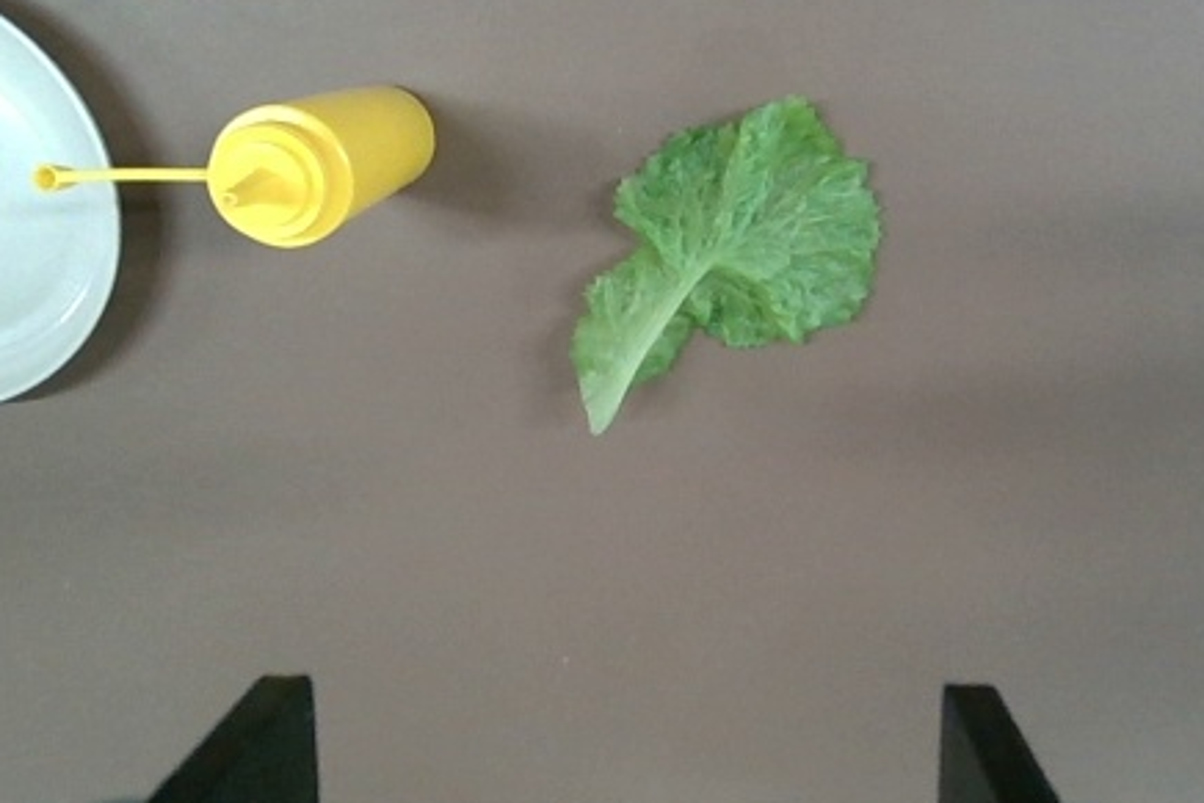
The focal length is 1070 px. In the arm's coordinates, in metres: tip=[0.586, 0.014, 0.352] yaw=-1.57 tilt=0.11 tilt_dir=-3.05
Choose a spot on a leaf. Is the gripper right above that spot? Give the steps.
Leaf: at (752, 216)
Spot straight below the gripper: (669, 288)
Gap right in the image ≈ 0.038 m
Gap up in the image ≈ 0.031 m
Image right, in the arm's axes = (cos(yaw), sin(yaw)) = (cos(-1.57), sin(-1.57)) = (0.001, -1.000)
Image up, in the arm's axes = (-sin(yaw), cos(yaw)) = (1.000, 0.001)
Move = gap right × image right + gap up × image up = 0.038 × (0.001, -1.000) + 0.031 × (1.000, 0.001) = (0.031, -0.038) m
New position = tip + move = (0.586, 0.014) + (0.031, -0.038) = (0.617, -0.024) m
Distance to move = √(0.031² + (-0.038)²) = 0.049 m
Lined up (within 0.02 m)? 0.049 ≥ 0.02, so no
